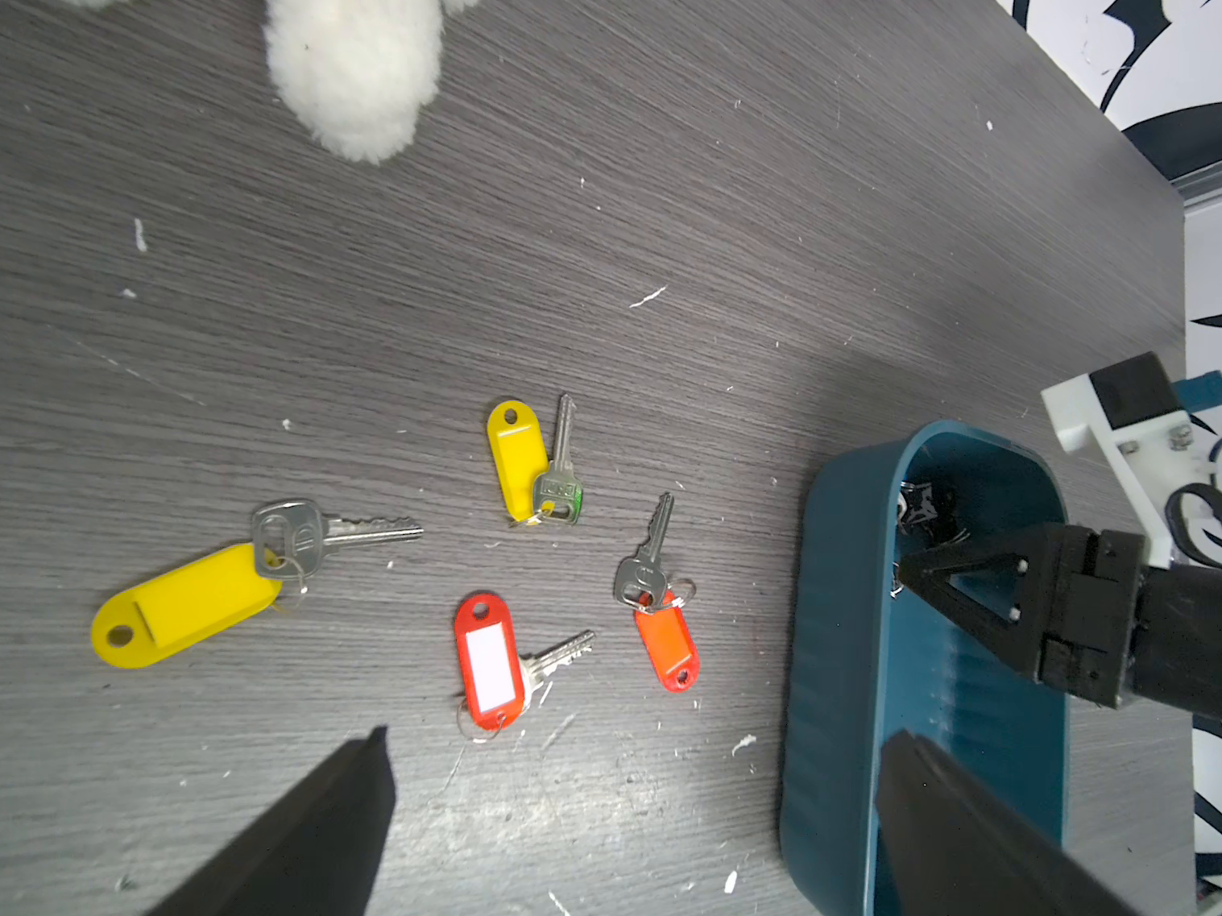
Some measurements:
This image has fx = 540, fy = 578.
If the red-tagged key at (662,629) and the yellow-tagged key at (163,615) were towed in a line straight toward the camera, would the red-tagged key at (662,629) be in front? no
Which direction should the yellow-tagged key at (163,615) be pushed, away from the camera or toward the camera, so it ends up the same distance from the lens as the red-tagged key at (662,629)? away from the camera
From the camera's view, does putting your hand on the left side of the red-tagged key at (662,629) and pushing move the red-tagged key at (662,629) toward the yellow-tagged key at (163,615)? no
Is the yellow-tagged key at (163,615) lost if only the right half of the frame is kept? yes
